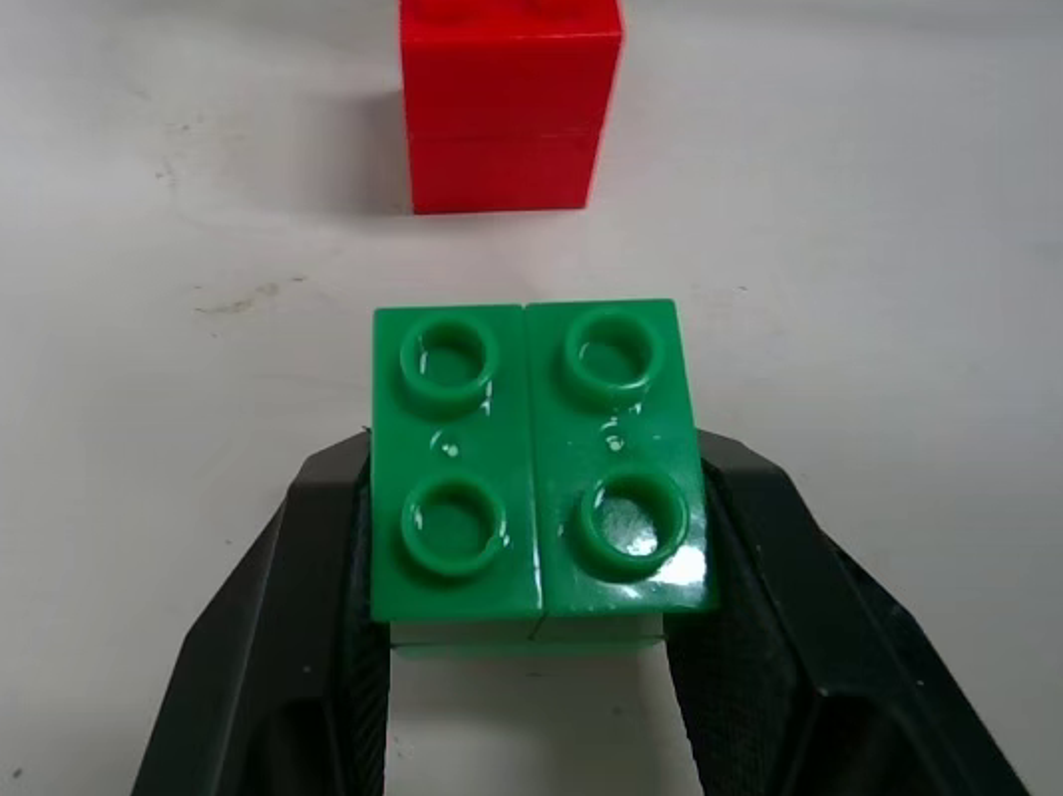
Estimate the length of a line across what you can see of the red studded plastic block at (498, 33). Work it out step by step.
Real span ~ 2.9 cm
Edge pixels: (400, 35), (621, 32)
Span in pixels = sqrt((621 - 400)**2 + (35 - 32)**2) = 221 px
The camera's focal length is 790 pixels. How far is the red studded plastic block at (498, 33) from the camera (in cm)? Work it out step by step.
Depth = focal length * real span / span in pixels = 790 * 2.9 / 221 = 10.4 cm
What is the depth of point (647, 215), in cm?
13.2
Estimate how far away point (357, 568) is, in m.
0.07
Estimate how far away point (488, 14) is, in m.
0.10
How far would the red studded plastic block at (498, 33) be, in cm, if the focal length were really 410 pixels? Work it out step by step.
Depth = focal length * real span / span in pixels = 410 * 2.9 / 221 = 5.4 cm
